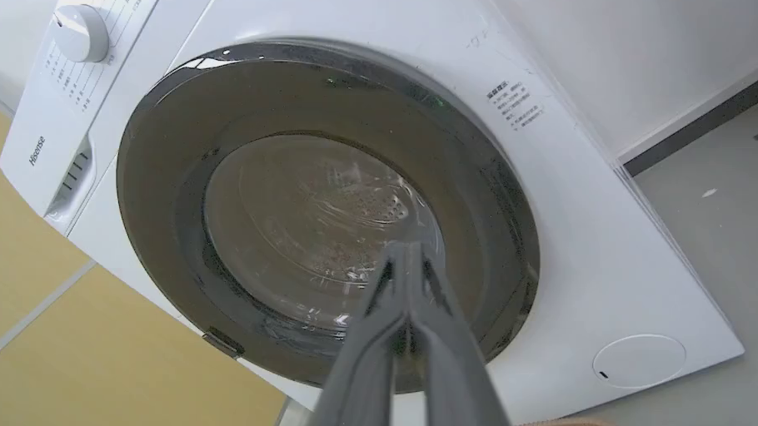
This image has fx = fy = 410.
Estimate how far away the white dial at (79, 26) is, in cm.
38.9
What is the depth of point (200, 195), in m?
0.481
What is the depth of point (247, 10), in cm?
36.1
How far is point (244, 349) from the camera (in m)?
0.592
